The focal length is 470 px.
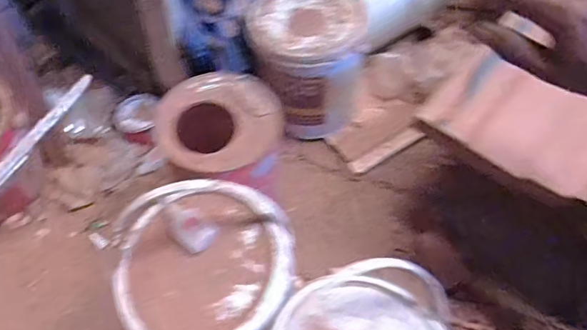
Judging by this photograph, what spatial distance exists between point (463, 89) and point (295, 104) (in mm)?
260

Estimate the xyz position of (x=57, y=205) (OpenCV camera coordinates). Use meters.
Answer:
(-0.387, 0.066, 0.752)

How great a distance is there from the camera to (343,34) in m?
0.689

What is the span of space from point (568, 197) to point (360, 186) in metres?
0.323

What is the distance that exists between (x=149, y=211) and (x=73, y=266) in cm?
25.2

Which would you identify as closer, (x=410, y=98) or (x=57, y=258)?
(x=57, y=258)

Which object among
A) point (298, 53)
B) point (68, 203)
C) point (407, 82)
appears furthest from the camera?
point (407, 82)

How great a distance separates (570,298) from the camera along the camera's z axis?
0.626 meters

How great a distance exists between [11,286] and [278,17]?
1.861 feet

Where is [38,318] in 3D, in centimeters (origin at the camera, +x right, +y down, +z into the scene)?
(-36.3, 21.9, 65.6)

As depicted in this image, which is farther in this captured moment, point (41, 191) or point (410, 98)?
point (410, 98)

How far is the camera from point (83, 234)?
722 millimetres

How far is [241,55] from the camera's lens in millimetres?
740

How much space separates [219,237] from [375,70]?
48.5 cm

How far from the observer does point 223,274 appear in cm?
48.4

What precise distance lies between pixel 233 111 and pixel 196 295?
0.735 ft

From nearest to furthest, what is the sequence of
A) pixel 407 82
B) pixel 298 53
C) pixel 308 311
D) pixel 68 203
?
pixel 308 311
pixel 298 53
pixel 68 203
pixel 407 82

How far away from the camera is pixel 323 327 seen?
1.466ft

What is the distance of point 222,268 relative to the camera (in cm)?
48.6

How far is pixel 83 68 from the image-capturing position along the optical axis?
2.966 ft

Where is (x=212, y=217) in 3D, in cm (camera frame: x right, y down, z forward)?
(-9.0, 5.8, 51.5)

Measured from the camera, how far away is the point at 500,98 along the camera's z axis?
0.558 m

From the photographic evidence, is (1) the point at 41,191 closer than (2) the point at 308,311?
No
